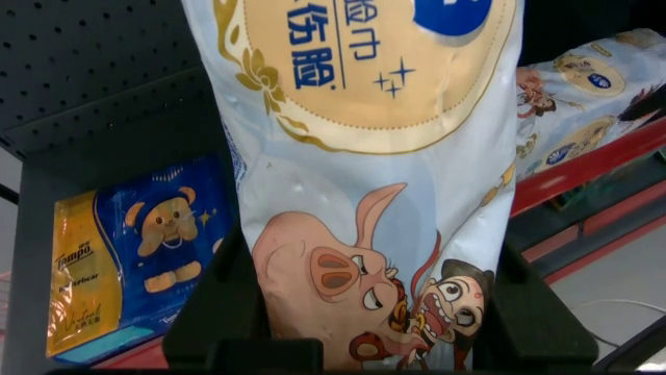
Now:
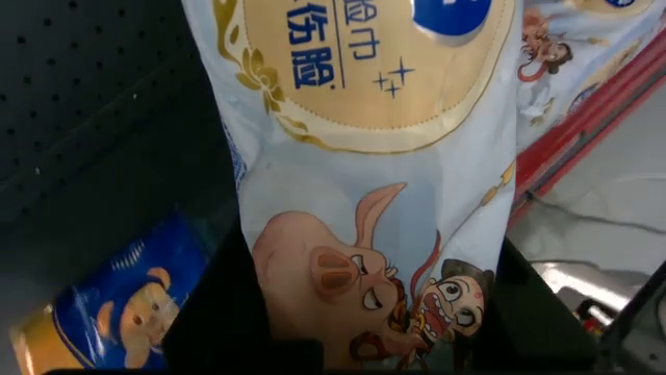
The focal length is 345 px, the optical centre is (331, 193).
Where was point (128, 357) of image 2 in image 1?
[142, 245]
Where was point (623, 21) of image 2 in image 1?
[599, 98]
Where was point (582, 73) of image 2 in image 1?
[561, 124]
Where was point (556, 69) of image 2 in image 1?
[541, 113]
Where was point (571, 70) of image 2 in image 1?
[553, 118]
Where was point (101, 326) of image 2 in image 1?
[129, 218]
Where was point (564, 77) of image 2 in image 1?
[546, 121]
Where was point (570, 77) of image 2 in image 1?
[551, 123]
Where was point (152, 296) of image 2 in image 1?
[177, 207]
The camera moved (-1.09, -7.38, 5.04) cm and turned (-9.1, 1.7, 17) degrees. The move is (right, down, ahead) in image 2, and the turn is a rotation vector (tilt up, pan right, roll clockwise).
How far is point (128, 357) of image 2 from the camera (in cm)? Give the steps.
In image 1: (142, 245)
Lens distortion: small
Without the rotation = (142, 245) rotated by (9.1, -1.7, -17) degrees = (149, 245)
Shift in y = 245 - 357 = -112 px
Pixels from centre = 245 - 193 = 52 px
Depth = (focal length * move down - pixels from centre * move ahead) / shift = (345 * (-7.38) - 52 * 5.04) / (-112) = (-2546.1 - 262.08) / (-112) = -2808.18 / (-112) = 25.1 cm
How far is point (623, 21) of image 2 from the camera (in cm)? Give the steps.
In image 1: (599, 98)
Lens distortion: small
Without the rotation = (599, 98) rotated by (9.1, -1.7, -17) degrees = (553, -40)
Shift in x = 553 - 623 = -70 px
Pixels from centre = 553 - 331 = 222 px
Depth = (focal length * move right - pixels from centre * move ahead) / shift = (345 * (-1.09) - 222 * 5.04) / (-70) = (-376.05 - 1118.88) / (-70) = -1494.93 / (-70) = 21.4 cm
